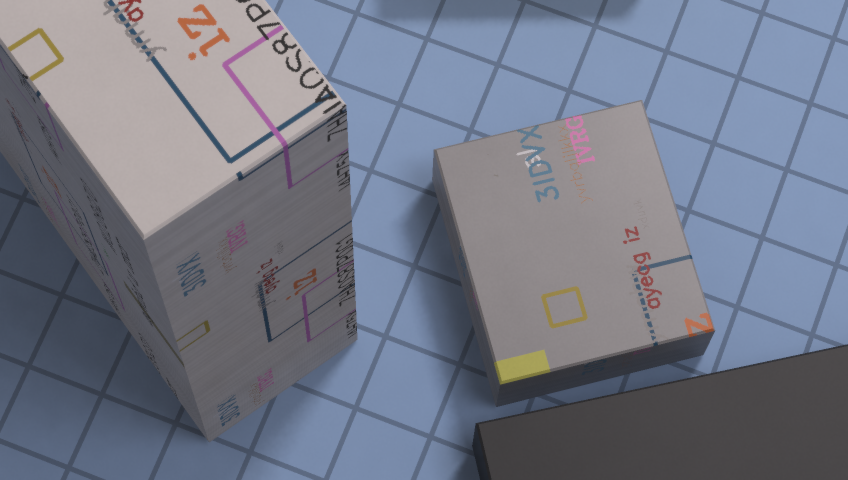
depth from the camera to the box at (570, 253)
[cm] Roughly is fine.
Maybe 73 cm.
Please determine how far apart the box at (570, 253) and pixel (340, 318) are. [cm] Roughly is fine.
They're about 8 cm apart.
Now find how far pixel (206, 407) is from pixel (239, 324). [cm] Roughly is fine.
My estimate is 6 cm.
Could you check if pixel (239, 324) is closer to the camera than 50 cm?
nope
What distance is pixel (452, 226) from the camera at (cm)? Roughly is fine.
It's about 74 cm away.
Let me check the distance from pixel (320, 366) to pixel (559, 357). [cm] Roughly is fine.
Estimated: 8 cm.
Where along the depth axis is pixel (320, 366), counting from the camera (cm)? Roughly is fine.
Roughly 75 cm from the viewpoint.
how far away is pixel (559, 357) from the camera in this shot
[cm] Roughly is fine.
Close to 72 cm.
